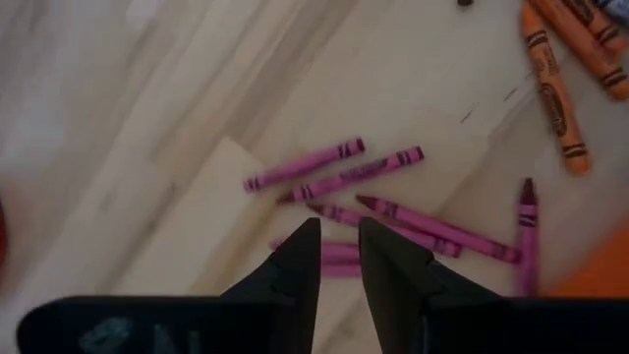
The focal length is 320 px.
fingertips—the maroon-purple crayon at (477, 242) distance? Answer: roughly 103 millimeters
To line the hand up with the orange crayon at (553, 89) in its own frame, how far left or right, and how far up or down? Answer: right 112 millimeters, up 43 millimeters
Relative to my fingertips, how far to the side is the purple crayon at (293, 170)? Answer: left 25 millimeters
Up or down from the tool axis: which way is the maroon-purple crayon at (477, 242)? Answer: down
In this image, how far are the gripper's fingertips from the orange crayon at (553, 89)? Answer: roughly 141 millimeters
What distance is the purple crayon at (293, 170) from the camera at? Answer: roughly 195 millimeters
